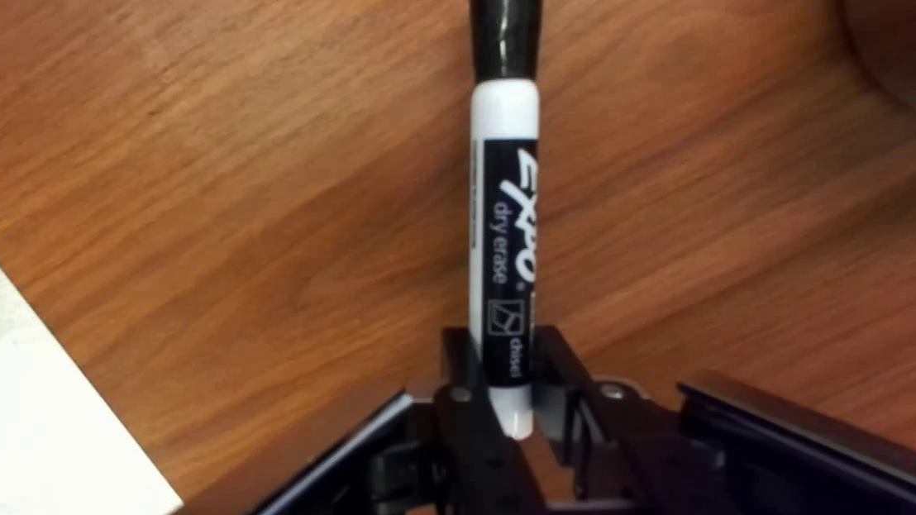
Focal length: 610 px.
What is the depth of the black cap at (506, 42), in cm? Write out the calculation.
Real span ≈ 1.6 cm
Edges: (471, 42), (539, 42)
Span in pixels = 539 - 471 = 68 px
Distance from the camera = focal length * real span / span in pixels = 610 * 1.6 / 68 = 14.4 cm
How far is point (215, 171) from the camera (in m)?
0.194
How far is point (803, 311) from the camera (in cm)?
20.4
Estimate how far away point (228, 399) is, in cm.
21.8
